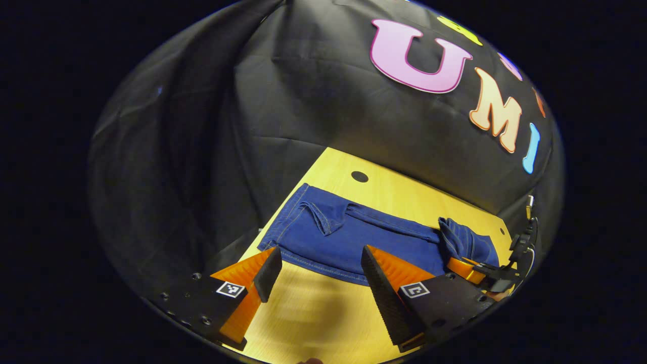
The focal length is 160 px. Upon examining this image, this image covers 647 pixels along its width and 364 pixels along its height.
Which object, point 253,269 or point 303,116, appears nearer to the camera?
point 253,269

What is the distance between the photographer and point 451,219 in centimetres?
30.0

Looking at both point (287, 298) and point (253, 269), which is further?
point (287, 298)

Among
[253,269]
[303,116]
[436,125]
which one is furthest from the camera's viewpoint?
[303,116]

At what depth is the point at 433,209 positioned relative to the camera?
43.1cm

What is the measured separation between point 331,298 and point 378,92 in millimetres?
575

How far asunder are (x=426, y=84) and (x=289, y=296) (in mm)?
639

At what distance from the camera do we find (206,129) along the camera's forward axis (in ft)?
1.303

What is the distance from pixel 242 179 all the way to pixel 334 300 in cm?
65.0

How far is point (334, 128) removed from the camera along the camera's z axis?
53.5 centimetres

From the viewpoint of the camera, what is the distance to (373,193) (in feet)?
1.415

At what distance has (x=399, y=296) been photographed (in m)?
0.062

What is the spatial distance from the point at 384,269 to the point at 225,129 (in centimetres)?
64.1

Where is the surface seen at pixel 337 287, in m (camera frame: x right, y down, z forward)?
(0.022, 0.181, 0.204)

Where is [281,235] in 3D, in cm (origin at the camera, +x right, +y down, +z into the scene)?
(-6.9, 9.4, 24.9)

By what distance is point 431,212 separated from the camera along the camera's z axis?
0.413 meters

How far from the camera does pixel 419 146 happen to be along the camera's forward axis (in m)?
0.462

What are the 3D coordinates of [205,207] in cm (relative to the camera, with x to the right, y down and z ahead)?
(-44.0, 9.3, 48.3)

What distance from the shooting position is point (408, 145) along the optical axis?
0.477 m

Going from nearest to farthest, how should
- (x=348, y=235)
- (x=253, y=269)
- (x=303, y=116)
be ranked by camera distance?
(x=253, y=269), (x=348, y=235), (x=303, y=116)

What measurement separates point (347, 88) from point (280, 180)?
1.701ft

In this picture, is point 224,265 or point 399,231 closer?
point 399,231

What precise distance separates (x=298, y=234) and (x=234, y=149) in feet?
1.693
